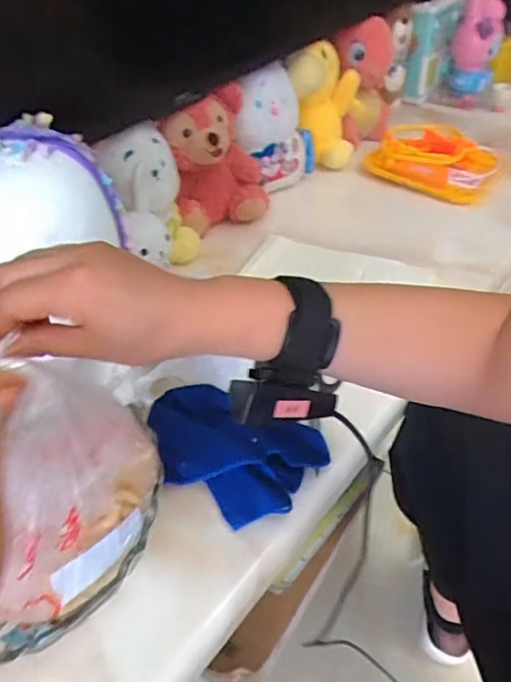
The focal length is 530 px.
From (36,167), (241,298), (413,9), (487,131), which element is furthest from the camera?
(487,131)

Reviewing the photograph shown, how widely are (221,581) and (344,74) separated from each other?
76.9 centimetres

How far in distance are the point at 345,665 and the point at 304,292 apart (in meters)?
0.648

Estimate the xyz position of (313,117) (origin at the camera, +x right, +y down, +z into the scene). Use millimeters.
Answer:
(94, -362, 867)

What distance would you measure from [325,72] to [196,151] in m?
0.275

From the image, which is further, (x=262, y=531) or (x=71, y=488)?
(x=262, y=531)

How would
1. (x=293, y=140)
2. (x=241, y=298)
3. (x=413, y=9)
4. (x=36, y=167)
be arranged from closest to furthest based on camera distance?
(x=241, y=298) → (x=36, y=167) → (x=293, y=140) → (x=413, y=9)

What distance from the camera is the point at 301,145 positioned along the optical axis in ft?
2.822

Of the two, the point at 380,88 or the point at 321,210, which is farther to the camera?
the point at 380,88

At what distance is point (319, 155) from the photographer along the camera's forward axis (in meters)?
0.913

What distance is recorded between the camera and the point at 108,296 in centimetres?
28.3

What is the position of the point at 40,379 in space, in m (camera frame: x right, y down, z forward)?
(-0.115, 0.021, 0.285)

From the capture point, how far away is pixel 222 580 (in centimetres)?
46.0

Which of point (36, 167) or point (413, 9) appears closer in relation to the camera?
point (36, 167)

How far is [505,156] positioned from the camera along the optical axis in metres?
0.878

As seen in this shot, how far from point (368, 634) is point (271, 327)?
0.696 meters

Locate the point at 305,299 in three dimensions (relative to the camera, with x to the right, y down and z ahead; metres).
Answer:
(0.032, -0.026, 0.338)

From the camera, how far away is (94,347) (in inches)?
11.85

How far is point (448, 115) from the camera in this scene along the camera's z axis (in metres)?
1.060

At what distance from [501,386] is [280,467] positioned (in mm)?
228

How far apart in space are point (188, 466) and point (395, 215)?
522mm

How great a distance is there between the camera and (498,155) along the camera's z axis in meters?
0.875

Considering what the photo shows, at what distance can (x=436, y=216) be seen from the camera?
32.46 inches
